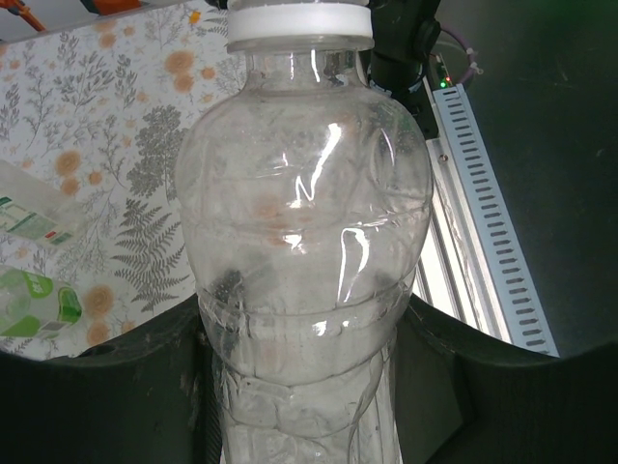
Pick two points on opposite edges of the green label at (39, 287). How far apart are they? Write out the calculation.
Real span: about 2.6 cm
Endpoints: (26, 283), (51, 291)
Apparent span = sqrt((51 - 26)^2 + (291 - 283)^2) = 26 px
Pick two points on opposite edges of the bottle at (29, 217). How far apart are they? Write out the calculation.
Real span: about 6.7 cm
Endpoints: (19, 236), (48, 186)
Apparent span = sqrt((48 - 19)^2 + (236 - 186)^2) = 58 px
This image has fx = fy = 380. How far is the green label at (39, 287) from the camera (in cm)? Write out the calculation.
Distance from the camera = focal length * real span / apparent span = 380 * 2.6 / 26 = 38.0 cm
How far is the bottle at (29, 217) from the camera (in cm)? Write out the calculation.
Distance from the camera = focal length * real span / apparent span = 380 * 6.7 / 58 = 43.9 cm
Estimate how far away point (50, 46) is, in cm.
62.2
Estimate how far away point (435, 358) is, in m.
0.075
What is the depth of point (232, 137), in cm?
7.6
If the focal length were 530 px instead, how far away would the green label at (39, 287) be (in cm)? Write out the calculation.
Distance from the camera = focal length * real span / apparent span = 530 * 2.6 / 26 = 53.0 cm
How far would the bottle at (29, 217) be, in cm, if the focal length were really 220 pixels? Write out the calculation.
Distance from the camera = focal length * real span / apparent span = 220 * 6.7 / 58 = 25.4 cm
